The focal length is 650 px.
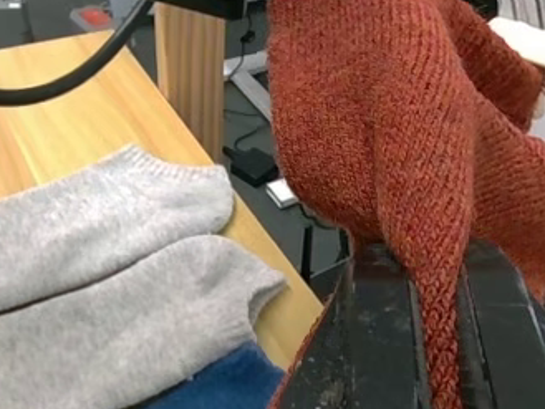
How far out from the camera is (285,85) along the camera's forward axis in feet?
0.359

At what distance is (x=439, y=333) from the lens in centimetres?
7.2

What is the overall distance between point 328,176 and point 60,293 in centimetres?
29.9

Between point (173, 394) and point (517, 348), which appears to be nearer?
point (517, 348)

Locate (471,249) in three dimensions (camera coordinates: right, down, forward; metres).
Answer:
(0.027, 0.006, 0.084)

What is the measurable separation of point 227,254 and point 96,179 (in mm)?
105

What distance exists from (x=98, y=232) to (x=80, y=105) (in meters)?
0.140

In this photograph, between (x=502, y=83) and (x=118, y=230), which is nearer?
(x=502, y=83)

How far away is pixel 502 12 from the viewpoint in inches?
5.29

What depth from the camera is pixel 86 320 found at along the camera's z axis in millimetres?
348

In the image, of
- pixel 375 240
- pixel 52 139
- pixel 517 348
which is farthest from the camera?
pixel 52 139

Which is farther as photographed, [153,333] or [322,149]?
[153,333]

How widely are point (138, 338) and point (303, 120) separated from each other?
0.258 m

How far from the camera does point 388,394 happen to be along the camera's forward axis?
62mm

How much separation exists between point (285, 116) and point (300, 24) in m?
0.017

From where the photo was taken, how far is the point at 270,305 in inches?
14.21

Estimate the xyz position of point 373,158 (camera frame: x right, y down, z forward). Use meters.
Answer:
(0.015, -0.007, 0.094)

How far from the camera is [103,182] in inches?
16.67

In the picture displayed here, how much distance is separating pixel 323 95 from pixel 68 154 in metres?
0.378

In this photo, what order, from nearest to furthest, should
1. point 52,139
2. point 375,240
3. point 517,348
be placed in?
point 517,348
point 375,240
point 52,139

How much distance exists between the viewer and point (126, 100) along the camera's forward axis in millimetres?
500

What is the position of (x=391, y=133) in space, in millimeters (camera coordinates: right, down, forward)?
(17, -10, 91)

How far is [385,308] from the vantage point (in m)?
0.072
